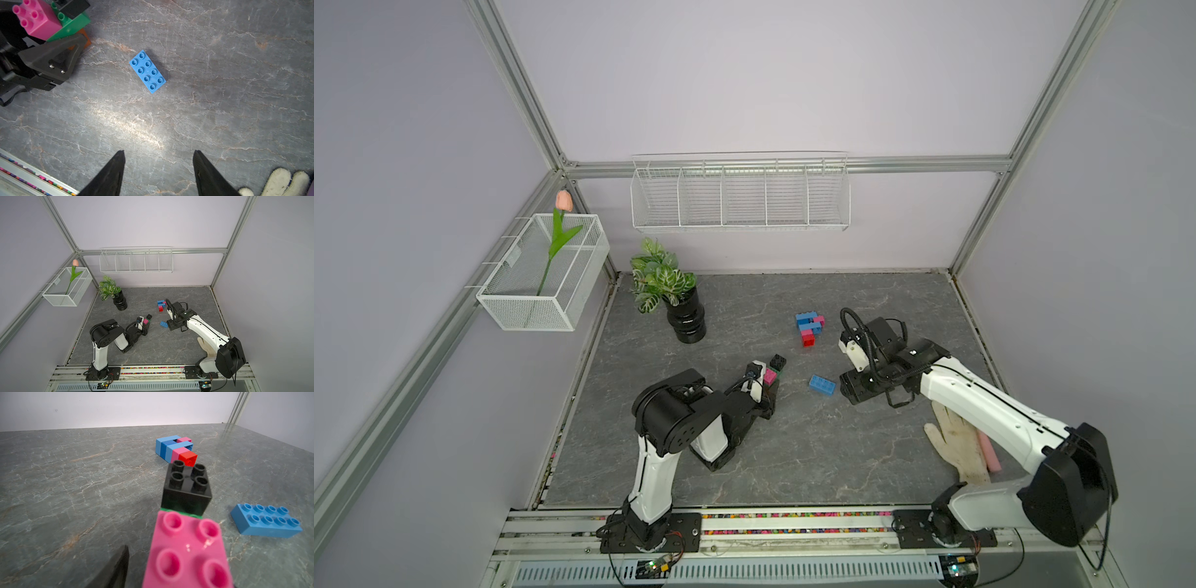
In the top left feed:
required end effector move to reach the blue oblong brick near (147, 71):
1 in to the left, 2 in up and 5 in forward
